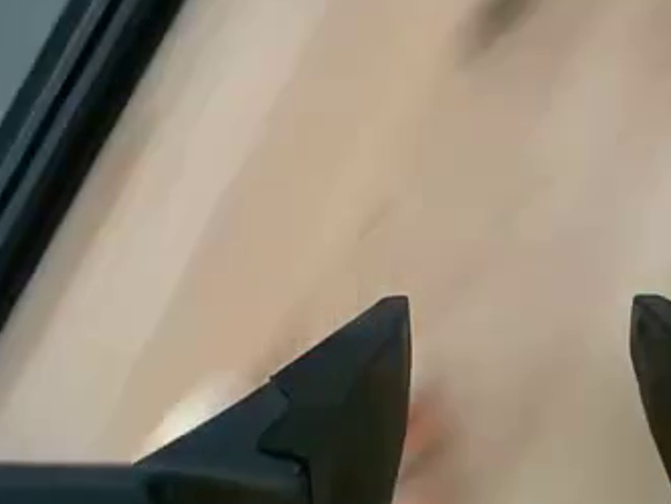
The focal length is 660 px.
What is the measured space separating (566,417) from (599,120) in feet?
0.313

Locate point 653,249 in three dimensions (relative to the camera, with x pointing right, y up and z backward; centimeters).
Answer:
(9.7, 0.0, -18.8)

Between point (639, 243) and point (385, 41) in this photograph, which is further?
point (385, 41)

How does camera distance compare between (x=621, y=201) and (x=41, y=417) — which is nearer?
(x=621, y=201)

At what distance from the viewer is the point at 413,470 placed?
0.695ft

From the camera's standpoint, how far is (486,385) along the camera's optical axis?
205 mm

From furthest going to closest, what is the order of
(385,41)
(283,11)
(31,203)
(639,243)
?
(31,203)
(283,11)
(385,41)
(639,243)

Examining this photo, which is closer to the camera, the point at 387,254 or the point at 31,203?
the point at 387,254

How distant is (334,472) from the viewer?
0.070 meters

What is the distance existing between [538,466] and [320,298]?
9.3cm

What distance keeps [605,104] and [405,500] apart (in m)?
0.143

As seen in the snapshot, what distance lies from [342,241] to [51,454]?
5.59 inches

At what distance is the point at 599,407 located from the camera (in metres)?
0.189

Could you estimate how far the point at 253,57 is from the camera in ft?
0.871

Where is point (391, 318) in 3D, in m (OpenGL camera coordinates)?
(0.008, -0.010, -0.097)

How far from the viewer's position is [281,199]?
0.819 ft

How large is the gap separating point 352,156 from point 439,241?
0.153 feet

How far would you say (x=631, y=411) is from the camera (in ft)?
0.605

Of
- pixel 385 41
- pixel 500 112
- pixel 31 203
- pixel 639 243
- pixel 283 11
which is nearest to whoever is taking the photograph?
pixel 639 243

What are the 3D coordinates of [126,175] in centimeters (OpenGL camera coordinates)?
(-8.3, 3.2, -28.4)

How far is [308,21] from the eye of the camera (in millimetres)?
257

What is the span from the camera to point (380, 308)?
103mm

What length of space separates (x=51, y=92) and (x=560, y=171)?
0.208m
